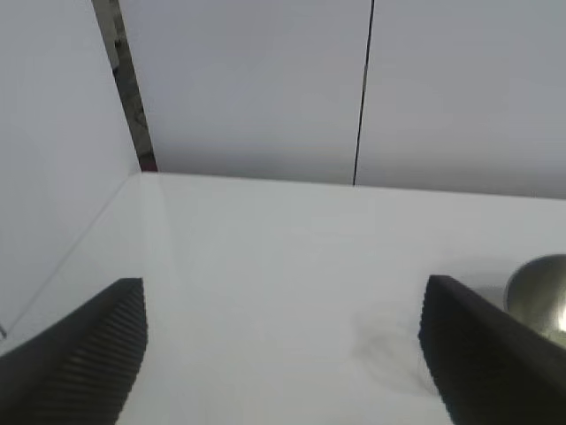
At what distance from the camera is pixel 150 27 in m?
0.704

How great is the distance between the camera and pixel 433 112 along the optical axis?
76.7 centimetres

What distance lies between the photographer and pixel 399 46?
0.699m

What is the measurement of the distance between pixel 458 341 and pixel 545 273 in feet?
1.521

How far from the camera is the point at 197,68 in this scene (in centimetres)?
74.2

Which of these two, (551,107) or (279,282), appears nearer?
(279,282)

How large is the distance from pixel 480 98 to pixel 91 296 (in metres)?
0.650

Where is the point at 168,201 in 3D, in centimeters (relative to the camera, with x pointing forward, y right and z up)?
(72.2, -19.0, -0.1)

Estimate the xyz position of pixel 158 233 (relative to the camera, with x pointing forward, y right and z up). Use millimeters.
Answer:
(666, -189, -47)

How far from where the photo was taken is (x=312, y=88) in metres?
0.752

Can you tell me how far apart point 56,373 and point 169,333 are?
485mm

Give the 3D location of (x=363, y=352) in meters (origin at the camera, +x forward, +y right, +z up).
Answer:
(0.518, 0.085, -0.172)

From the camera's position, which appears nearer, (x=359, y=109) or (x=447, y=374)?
(x=447, y=374)

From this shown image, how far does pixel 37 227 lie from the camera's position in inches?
22.43

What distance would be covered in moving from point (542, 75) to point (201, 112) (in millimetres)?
553

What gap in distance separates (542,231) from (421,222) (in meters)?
0.174

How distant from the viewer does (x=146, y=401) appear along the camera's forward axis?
47.4 centimetres

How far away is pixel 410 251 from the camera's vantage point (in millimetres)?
641

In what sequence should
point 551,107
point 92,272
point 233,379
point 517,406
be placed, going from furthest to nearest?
1. point 551,107
2. point 92,272
3. point 233,379
4. point 517,406

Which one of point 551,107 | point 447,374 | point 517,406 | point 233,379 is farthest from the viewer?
point 551,107

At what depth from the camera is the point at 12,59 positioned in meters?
0.509

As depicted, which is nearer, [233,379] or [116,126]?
[233,379]

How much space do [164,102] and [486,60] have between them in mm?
525
